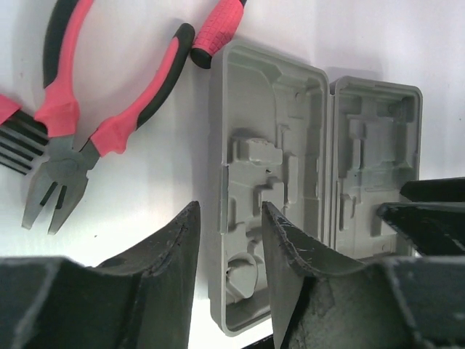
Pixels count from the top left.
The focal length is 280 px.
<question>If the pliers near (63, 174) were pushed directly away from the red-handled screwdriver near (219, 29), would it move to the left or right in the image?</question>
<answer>left</answer>
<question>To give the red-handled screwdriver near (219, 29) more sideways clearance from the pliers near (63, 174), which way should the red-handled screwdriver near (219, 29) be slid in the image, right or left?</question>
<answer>right</answer>
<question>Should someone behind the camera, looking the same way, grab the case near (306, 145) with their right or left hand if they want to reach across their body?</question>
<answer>left</answer>
